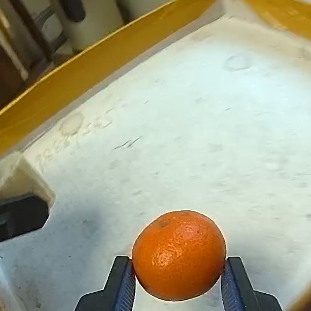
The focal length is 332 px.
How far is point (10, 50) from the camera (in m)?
1.67
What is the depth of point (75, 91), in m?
0.26
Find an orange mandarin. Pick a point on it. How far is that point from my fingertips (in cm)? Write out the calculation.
Where the fingertips would meet: at (176, 271), depth: about 12.9 cm
Orange mandarin: at (180, 255), depth: about 10.7 cm
Ahead = object depth - fingertip depth = 10.7 - 12.9 = -2.2 cm
Right of the fingertips: about 0.1 cm
Down from the fingertips: about -1.2 cm
Distance = sqrt(ahead^2 + right^2 + down^2) = sqrt((-2.2)^2 + 0.1^2 + (-1.2)^2) = 2.5 cm
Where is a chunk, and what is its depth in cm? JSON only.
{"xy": [10, 180], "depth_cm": 14.3}
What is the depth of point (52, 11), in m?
1.73
